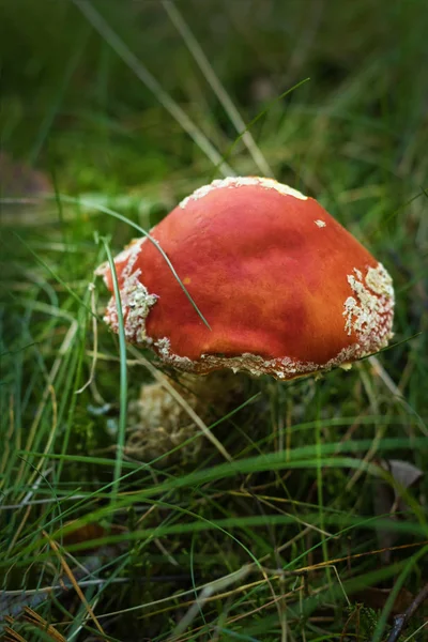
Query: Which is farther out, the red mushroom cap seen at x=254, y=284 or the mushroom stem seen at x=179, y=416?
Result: mushroom stem
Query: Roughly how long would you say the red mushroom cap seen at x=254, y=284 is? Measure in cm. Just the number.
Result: 9.1
